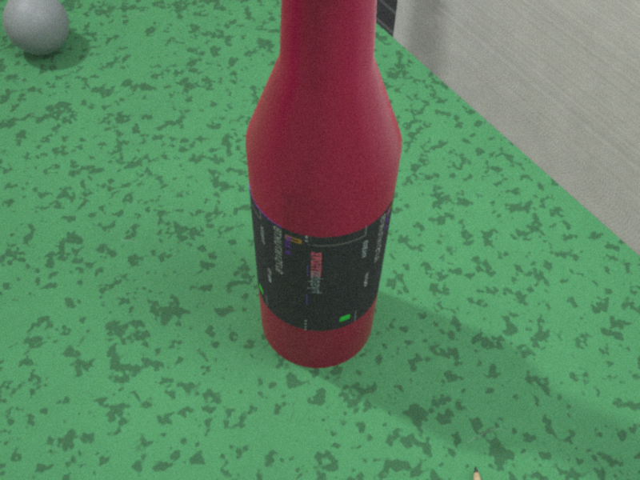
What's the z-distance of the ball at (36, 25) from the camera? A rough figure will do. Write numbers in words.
forty-seven centimetres

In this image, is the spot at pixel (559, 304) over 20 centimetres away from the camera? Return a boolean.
true

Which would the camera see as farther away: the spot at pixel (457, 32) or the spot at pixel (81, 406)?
the spot at pixel (457, 32)

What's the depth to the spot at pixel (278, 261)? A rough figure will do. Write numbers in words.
thirty centimetres

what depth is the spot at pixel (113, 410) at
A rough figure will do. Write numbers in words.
thirty-five centimetres

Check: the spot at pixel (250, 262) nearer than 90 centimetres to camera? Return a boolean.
true

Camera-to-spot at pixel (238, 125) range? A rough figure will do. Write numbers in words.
forty-seven centimetres

